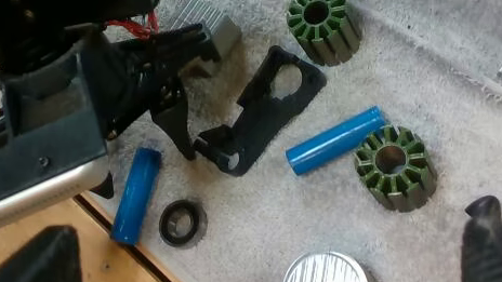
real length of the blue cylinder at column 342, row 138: 6.3cm
